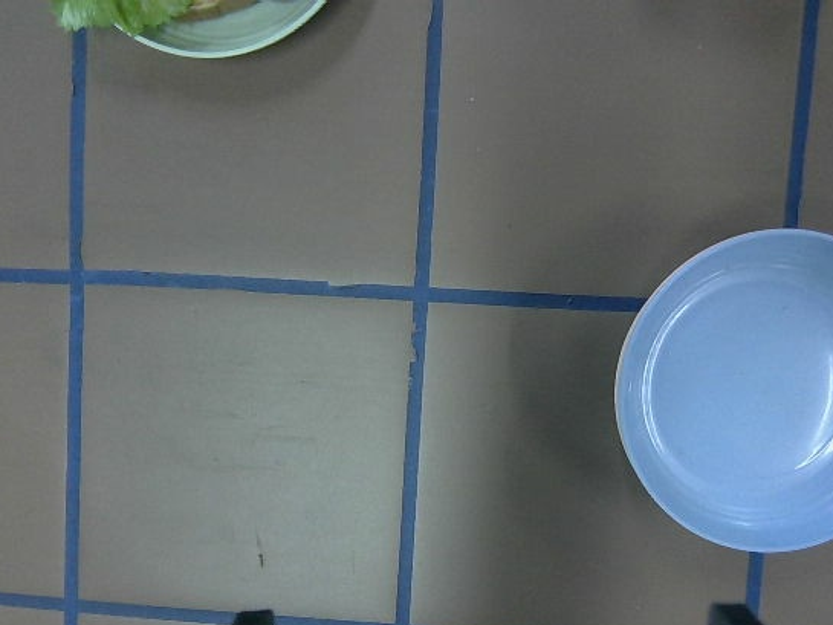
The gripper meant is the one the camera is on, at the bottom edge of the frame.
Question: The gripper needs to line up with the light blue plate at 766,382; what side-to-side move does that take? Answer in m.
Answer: 0.21 right

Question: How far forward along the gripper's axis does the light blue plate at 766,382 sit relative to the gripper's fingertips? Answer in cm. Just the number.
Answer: 32

